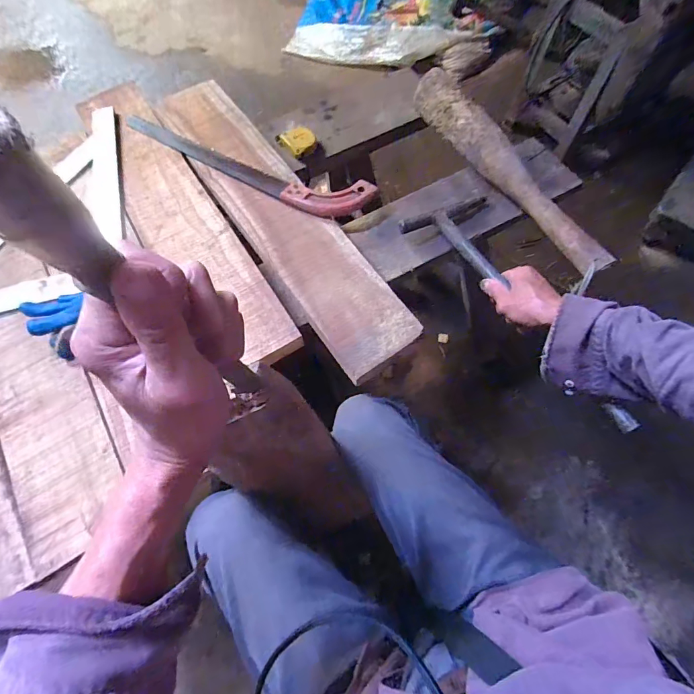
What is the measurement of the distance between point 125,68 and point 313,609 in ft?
7.29

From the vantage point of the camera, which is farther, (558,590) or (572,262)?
(572,262)

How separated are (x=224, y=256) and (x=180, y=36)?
5.969 feet

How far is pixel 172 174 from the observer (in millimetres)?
708

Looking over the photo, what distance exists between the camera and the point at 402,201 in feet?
2.36

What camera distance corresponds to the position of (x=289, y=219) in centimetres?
64.9

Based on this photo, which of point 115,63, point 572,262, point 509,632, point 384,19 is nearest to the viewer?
point 509,632

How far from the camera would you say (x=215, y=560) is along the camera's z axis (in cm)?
46.7

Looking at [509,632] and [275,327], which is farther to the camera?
[275,327]

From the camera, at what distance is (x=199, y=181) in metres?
0.70

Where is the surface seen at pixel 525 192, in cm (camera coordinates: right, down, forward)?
(28.8, -24.8, 65.9)

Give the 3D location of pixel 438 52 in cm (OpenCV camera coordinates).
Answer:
(33.6, -108.3, 150.4)

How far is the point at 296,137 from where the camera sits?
0.75 m

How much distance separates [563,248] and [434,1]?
4.978ft

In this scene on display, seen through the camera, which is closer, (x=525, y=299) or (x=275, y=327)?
(x=525, y=299)

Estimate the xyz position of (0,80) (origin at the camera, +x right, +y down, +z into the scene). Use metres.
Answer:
(-1.567, -1.206, 1.852)

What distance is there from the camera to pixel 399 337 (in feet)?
1.84

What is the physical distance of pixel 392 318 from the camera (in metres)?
0.59

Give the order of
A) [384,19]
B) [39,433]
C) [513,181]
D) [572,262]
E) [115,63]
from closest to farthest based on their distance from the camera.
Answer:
[39,433], [572,262], [513,181], [384,19], [115,63]

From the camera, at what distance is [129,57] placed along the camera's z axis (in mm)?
1860

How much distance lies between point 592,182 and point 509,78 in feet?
1.66

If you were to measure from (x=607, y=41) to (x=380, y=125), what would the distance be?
77.3cm

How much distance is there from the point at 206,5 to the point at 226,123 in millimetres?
1497
